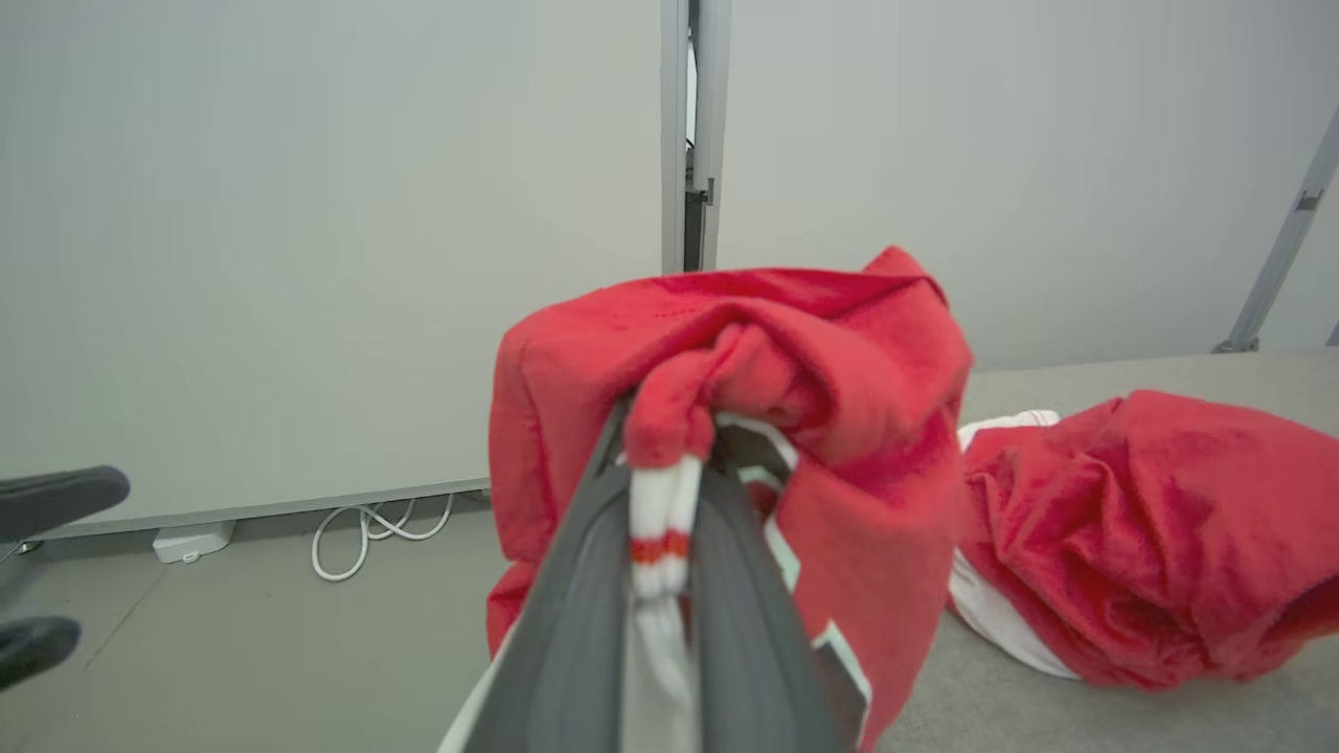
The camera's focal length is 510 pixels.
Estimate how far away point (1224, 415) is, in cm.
19.2
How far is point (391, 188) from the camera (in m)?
0.589
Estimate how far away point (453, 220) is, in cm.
61.8
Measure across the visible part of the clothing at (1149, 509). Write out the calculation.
Physical size: about 12.1 cm
Opposite edges: (1149, 391), (1149, 688)
Size in pixels = 688 - 391 = 297 px
